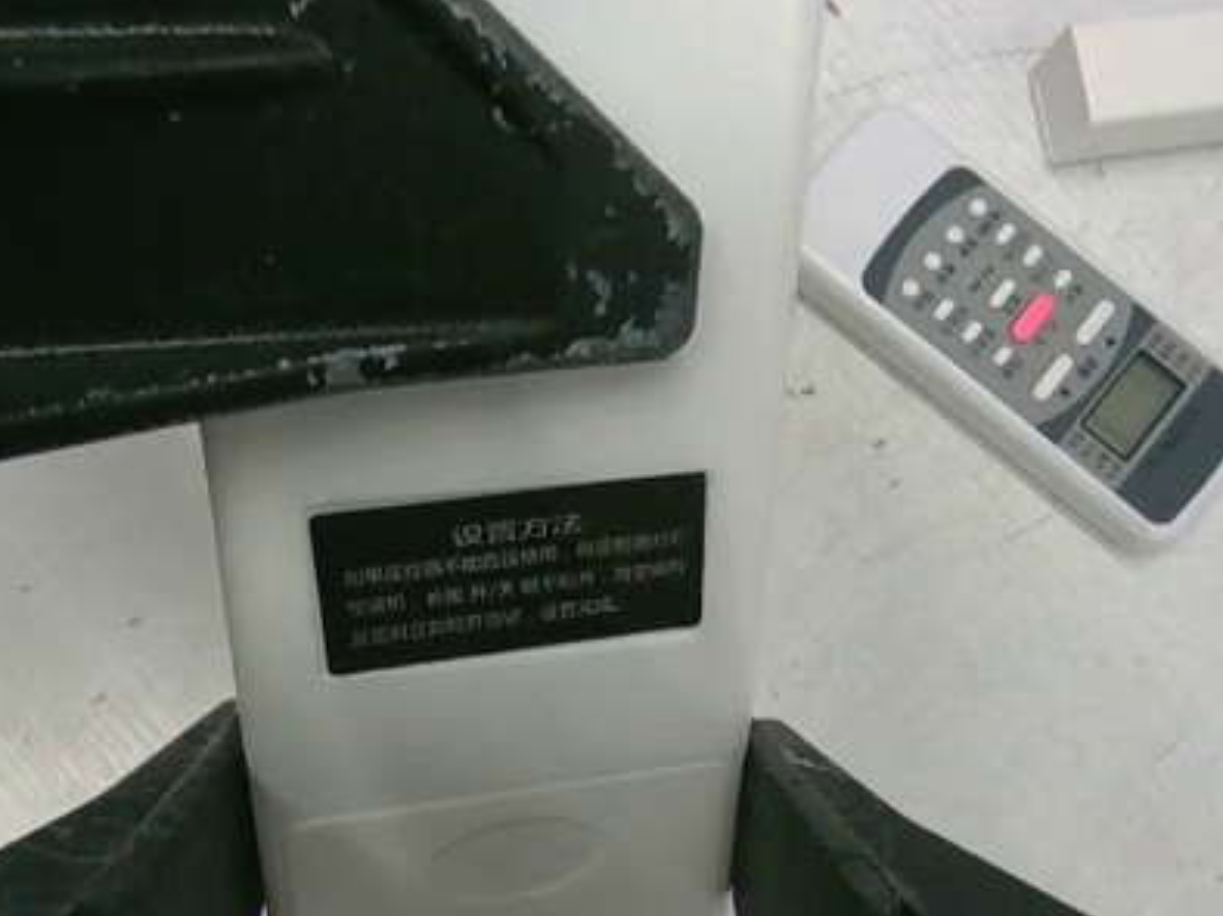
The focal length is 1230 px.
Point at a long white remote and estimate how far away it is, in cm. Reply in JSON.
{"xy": [926, 265], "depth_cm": 31.4}
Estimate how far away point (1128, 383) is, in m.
0.312
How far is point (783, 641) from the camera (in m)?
0.318
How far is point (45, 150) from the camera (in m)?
0.082
